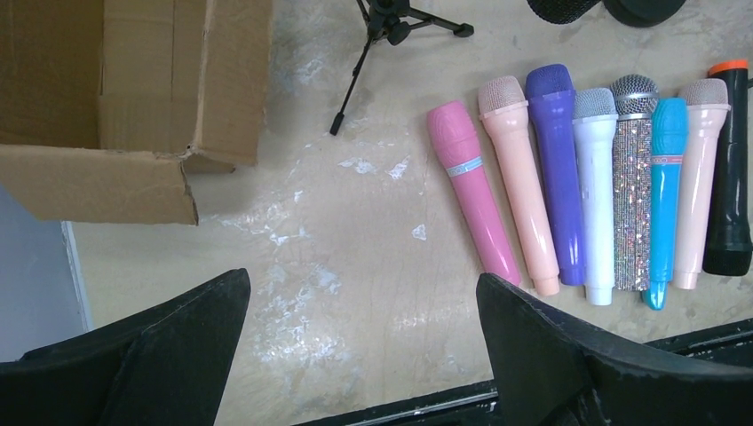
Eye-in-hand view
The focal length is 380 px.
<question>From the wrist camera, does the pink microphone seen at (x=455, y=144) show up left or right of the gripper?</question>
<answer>right</answer>
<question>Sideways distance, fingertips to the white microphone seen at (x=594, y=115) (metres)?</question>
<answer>0.225 meters right</answer>
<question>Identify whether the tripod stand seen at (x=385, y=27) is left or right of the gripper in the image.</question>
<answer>right</answer>
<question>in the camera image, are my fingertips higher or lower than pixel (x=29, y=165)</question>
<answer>lower</answer>
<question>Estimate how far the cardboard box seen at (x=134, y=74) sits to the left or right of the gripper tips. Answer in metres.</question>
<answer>0.230 meters left</answer>
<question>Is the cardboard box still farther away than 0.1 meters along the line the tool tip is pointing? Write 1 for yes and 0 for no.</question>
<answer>1</answer>
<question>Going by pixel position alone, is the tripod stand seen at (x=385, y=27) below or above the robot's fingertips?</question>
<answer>above</answer>
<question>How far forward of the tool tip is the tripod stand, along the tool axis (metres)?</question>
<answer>0.256 meters</answer>
